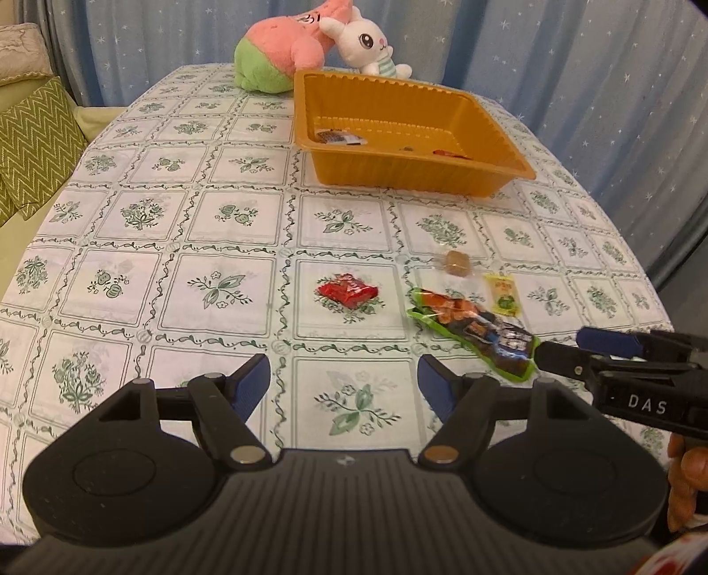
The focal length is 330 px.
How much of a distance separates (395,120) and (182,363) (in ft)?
1.399

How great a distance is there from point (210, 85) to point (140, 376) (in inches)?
21.27

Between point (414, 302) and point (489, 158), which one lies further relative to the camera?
point (489, 158)

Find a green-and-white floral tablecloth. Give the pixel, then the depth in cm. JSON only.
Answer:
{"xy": [145, 283], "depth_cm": 23.1}

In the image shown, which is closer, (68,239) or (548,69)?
(68,239)

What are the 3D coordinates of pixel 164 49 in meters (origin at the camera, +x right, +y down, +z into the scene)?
(-0.566, -0.723, 0.727)

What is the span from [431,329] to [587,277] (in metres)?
0.242

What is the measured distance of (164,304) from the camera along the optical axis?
223mm

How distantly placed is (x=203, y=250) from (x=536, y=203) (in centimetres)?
42.0

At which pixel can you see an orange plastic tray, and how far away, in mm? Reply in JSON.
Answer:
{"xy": [425, 177], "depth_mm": 333}

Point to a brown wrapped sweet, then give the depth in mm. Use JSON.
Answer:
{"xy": [457, 263], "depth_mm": 283}

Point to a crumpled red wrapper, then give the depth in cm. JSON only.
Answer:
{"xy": [348, 289], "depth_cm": 23.6}

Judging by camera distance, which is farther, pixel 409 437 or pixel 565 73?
pixel 565 73

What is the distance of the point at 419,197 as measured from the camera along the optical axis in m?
0.351

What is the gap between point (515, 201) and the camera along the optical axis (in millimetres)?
390

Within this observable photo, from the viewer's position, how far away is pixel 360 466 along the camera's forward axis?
2.25 inches

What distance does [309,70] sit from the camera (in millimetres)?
388

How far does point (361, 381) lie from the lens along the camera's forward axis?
8.42 inches

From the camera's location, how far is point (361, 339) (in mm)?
234

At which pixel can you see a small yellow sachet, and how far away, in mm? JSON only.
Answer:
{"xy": [502, 294], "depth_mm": 266}

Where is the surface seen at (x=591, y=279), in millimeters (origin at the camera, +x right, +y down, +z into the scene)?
(299, -1, 320)

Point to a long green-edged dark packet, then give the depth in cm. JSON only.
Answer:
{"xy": [475, 333], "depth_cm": 22.8}

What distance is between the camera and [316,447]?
0.182 m
